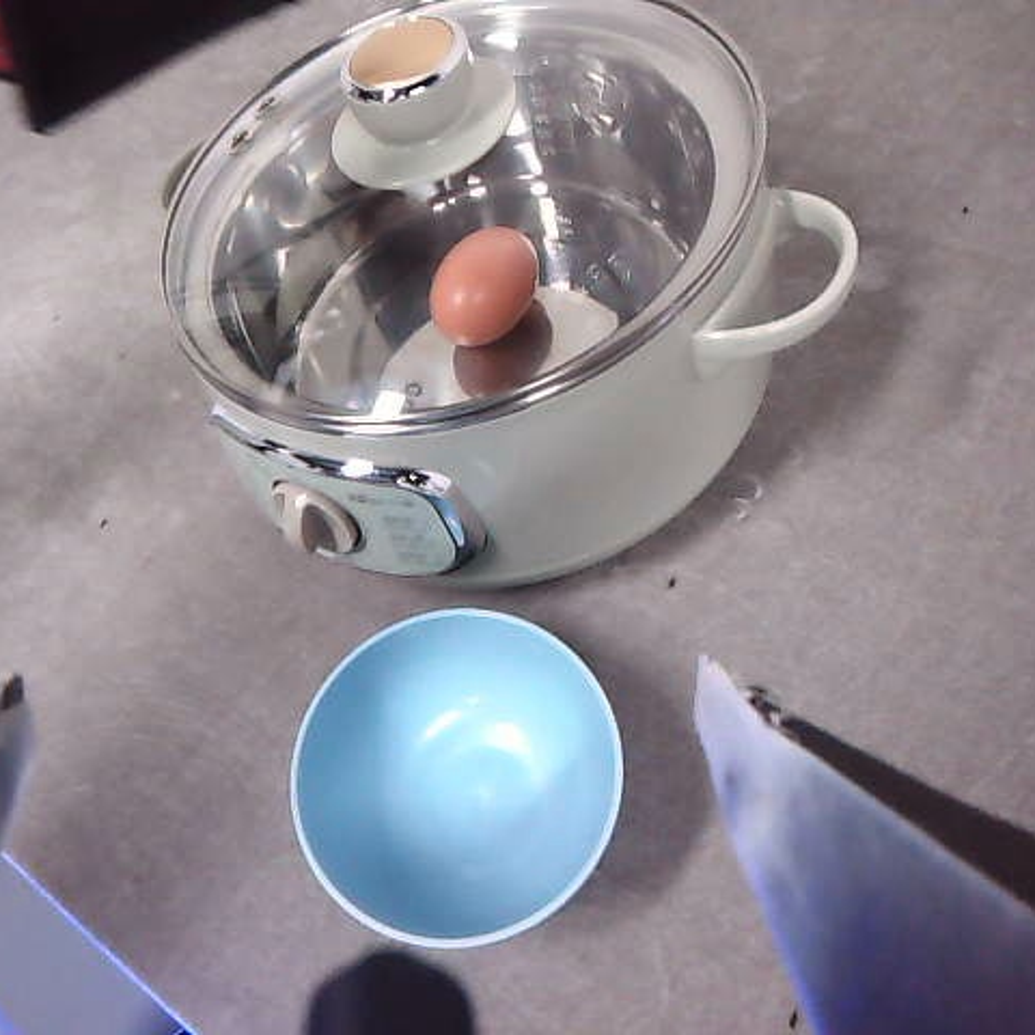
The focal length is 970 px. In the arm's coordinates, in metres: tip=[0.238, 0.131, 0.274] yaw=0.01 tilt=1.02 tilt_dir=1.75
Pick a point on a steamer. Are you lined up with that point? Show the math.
Steamer: at (617, 477)
Going straight down, the gripper lands at: (563, 1023)
Error right in the image ~ 0.046 m
Error up in the image ~ 0.166 m
Image right, in the arm's axes = (cos(yaw), sin(yaw)) = (cos(0.01), sin(0.01)) = (1.000, 0.010)
Image up, in the arm's axes = (-sin(yaw), cos(yaw)) = (-0.010, 1.000)
Move = error right * image right + error up * image up = 0.046 * (1.000, 0.010) + 0.166 * (-0.010, 1.000) = (0.044, 0.166) m
Target = tip + move = (0.238, 0.131) + (0.044, 0.166) = (0.282, 0.297) m
Distance to move = sqrt(0.044**2 + 0.166**2) = 0.172 m
Lined up (within 0.02 m)? 0.172 >= 0.02, so no
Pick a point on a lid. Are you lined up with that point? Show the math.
Lid: at (617, 152)
Going straight down, the gripper lands at: (563, 1023)
Error right in the image ~ 0.067 m
Error up in the image ~ 0.321 m
Image right, in the arm's axes = (cos(yaw), sin(yaw)) = (cos(0.01), sin(0.01)) = (1.000, 0.010)
Image up, in the arm's axes = (-sin(yaw), cos(yaw)) = (-0.010, 1.000)
Move = error right * image right + error up * image up = 0.067 * (1.000, 0.010) + 0.321 * (-0.010, 1.000) = (0.064, 0.322) m
Target = tip + move = (0.238, 0.131) + (0.064, 0.322) = (0.302, 0.453) m
Distance to move = sqrt(0.064**2 + 0.322**2) = 0.328 m
Lined up (within 0.02 m)? 0.328 >= 0.02, so no
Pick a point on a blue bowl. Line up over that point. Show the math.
Blue bowl: at (456, 773)
Going straight down, the gripper lands at: (563, 1023)
Error right in the image ~ -0.033 m
Error up in the image ~ 0.088 m
Image right, in the arm's axes = (cos(yaw), sin(yaw)) = (cos(0.01), sin(0.01)) = (1.000, 0.010)
Image up, in the arm's axes = (-sin(yaw), cos(yaw)) = (-0.010, 1.000)
Move = error right * image right + error up * image up = -0.033 * (1.000, 0.010) + 0.088 * (-0.010, 1.000) = (-0.034, 0.088) m
Target = tip + move = (0.238, 0.131) + (-0.034, 0.088) = (0.204, 0.219) m
Distance to move = sqrt((-0.034)**2 + 0.088**2) = 0.094 m
Lined up before moving (within 0.02 m)? 0.094 >= 0.02, so no
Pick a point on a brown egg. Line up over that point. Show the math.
Brown egg: at (486, 287)
Going straight down, the gripper lands at: (563, 1023)
Error right in the image ~ 0.004 m
Error up in the image ~ 0.268 m
Image right, in the arm's axes = (cos(yaw), sin(yaw)) = (cos(0.01), sin(0.01)) = (1.000, 0.010)
Image up, in the arm's axes = (-sin(yaw), cos(yaw)) = (-0.010, 1.000)
Move = error right * image right + error up * image up = 0.004 * (1.000, 0.010) + 0.268 * (-0.010, 1.000) = (0.001, 0.268) m
Target = tip + move = (0.238, 0.131) + (0.001, 0.268) = (0.239, 0.399) m
Distance to move = sqrt(0.001**2 + 0.268**2) = 0.268 m
Lined up before moving (within 0.02 m)? 0.268 >= 0.02, so no
